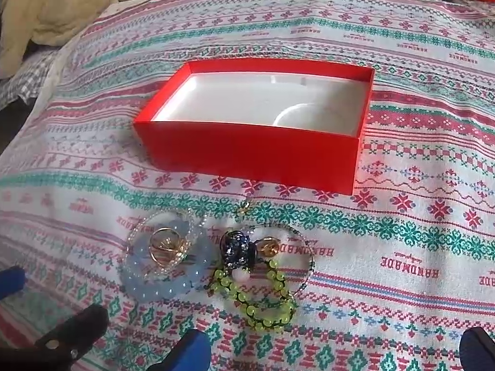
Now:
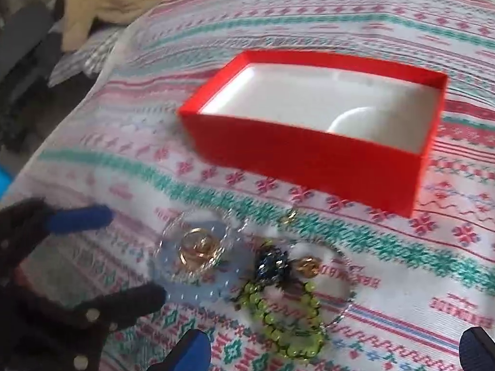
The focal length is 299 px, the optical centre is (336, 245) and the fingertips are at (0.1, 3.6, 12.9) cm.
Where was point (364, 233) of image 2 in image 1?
[313, 212]
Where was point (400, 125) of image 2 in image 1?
[334, 117]
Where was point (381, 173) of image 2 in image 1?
[322, 158]
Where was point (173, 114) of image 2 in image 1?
[122, 128]
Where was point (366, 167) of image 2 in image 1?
[309, 155]
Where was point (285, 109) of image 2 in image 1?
[231, 112]
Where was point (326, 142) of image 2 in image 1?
[272, 136]
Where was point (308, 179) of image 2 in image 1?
[257, 172]
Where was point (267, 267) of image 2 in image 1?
[233, 251]
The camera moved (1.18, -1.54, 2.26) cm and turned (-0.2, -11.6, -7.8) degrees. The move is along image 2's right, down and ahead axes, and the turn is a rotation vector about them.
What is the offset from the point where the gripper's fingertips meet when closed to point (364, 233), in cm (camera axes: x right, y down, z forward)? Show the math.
Same point in image 1: (313, 212)
Lens distortion: small
Corrected for the turn = (313, 212) rotated by (0.2, 11.6, 7.8) degrees = (378, 212)
Parallax in y = 212 - 233 = -21 px
Pixels from centre = 212 - 245 = -33 px
Depth = (focal length × move down - pixels from centre × move ahead) / parallax = (299 × (-1.54) - (-33) × 2.26) / (-21) = (-460.46 - (-74.58)) / (-21) = -385.88 / (-21) = 18.4 cm
Right of the camera = (x - centre x) × depth / focal length = (364 - 336) × 18.4 / 299 = 1.7 cm
Down from the camera = (y - centre y) × depth / focal length = (233 - 245) × 18.4 / 299 = -0.7 cm
Offset = (right, down, depth) - fingertips = (1.7, -0.7, 18.4) - (0.1, 3.6, 12.9) = (1.6, -4.3, 5.5) cm
If I closed now, would that point be between the fingertips? no
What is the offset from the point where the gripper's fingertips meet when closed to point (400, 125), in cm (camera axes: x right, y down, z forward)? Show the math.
Same point in image 1: (334, 117)
Lens distortion: too large to triangulate
Estimated depth ≈ 18.2 cm
Right of the camera ≈ 4.2 cm
Down from the camera ≈ -7.9 cm
Offset = (right, down, depth) - fingertips = (4.2, -7.9, 18.2) - (0.1, 3.6, 12.9) = (4.1, -11.5, 5.3) cm
If I closed now, would that point be between the fingertips? no
